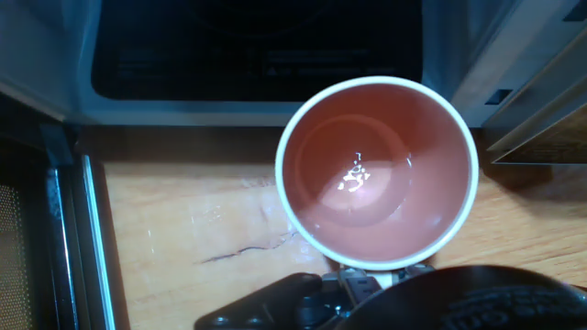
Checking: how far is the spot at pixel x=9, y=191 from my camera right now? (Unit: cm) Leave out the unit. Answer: 28.3
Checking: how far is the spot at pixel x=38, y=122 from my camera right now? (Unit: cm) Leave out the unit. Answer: 31.7
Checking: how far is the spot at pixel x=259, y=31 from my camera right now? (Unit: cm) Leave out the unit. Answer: 34.2
